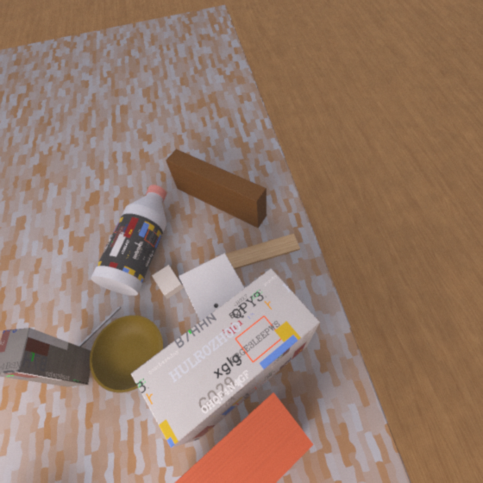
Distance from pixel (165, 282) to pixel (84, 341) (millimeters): 134
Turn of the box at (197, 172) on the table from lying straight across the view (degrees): 32
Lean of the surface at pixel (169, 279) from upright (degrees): 90
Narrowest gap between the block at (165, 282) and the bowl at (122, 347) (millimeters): 39
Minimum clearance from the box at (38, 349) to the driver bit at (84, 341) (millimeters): 6
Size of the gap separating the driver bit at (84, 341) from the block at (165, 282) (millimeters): 61
